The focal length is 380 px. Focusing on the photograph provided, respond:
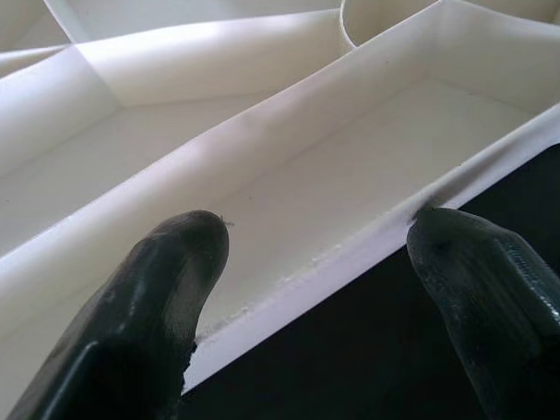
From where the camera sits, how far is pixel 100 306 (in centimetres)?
6.1

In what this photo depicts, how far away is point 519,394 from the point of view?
6.0cm

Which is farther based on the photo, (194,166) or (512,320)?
(194,166)

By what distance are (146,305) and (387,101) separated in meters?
0.15

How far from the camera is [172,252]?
0.07m

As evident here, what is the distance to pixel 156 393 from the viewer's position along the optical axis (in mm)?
62

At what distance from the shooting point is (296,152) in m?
0.17

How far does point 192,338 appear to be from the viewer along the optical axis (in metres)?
0.08

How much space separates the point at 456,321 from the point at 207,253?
0.06m

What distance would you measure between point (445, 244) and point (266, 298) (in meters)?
0.04

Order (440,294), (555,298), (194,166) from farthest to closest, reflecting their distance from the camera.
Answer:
(194,166)
(440,294)
(555,298)

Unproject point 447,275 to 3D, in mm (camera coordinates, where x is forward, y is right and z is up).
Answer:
(80, 36, -14)

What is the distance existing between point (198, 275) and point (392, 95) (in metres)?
0.14

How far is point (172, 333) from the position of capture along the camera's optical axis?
66 mm

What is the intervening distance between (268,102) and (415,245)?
85 mm

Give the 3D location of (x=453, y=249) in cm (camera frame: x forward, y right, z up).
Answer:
(7.8, 3.7, -0.8)

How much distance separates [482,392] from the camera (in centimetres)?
7.0

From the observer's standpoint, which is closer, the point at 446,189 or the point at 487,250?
the point at 487,250

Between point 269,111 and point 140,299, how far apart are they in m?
0.11

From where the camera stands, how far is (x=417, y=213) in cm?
9.8

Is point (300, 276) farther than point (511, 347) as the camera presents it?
Yes

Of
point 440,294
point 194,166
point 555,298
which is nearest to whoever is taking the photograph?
point 555,298

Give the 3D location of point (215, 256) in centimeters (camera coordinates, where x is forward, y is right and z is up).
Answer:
(9.0, -1.5, -1.1)
